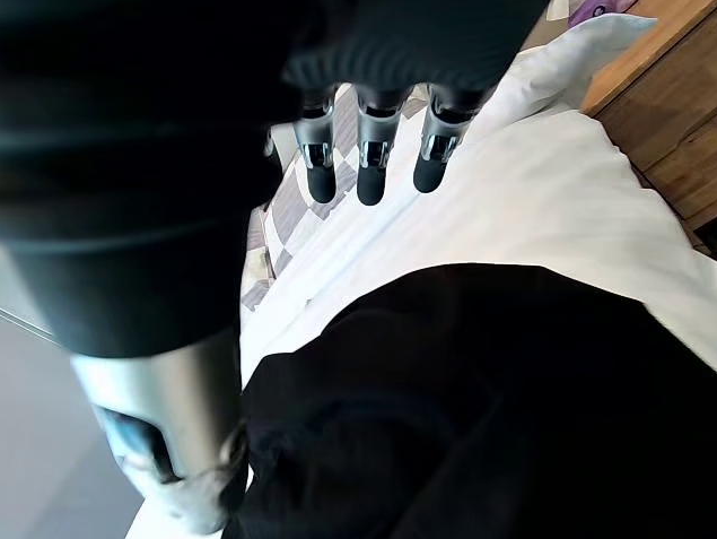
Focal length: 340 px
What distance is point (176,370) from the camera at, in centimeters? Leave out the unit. 5.9
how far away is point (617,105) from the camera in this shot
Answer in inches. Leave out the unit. 21.7
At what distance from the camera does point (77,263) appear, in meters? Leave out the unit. 0.046
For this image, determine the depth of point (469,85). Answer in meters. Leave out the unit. 0.075
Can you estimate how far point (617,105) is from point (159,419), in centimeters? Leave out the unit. 71.7
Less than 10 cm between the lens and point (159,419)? Yes
